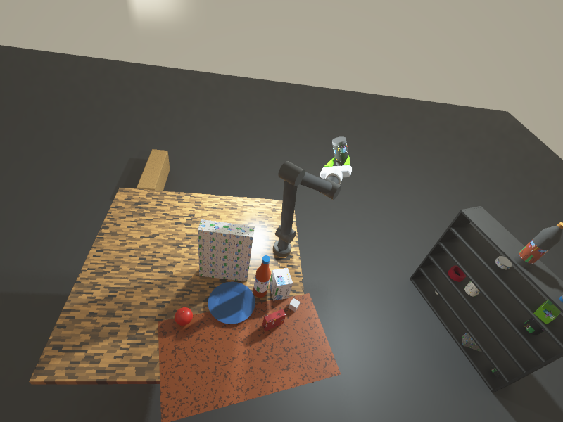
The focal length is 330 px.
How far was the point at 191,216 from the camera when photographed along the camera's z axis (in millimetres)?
1638

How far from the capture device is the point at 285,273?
1341 millimetres

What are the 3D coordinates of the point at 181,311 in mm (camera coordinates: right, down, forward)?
(-374, 374, 1213)

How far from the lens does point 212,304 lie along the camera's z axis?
51.35 inches

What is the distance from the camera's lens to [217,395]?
1085mm

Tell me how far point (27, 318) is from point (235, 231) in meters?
1.683

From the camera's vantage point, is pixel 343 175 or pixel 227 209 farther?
pixel 227 209

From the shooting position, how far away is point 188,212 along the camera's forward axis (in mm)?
1656

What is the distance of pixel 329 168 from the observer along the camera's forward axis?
58.88 inches

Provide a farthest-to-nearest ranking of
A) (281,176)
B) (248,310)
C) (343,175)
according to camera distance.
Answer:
(343,175) → (248,310) → (281,176)

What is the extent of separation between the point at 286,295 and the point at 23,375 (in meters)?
1.577

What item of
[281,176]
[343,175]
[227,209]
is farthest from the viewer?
[227,209]

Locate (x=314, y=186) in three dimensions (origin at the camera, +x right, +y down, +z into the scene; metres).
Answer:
(0.127, -0.097, 1.259)

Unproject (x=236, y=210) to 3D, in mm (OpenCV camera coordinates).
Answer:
(-240, -2, 1719)

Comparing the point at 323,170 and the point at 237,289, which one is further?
the point at 323,170

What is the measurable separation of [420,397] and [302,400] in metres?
0.749

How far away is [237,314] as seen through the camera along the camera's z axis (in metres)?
1.299

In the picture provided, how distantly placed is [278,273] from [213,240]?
0.302 meters

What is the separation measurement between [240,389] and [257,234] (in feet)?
2.335

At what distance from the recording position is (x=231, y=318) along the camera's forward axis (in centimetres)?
127.4

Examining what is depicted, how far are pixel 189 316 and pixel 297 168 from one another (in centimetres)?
67.7

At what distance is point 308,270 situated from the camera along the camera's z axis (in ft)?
8.443

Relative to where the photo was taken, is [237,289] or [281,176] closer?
[281,176]
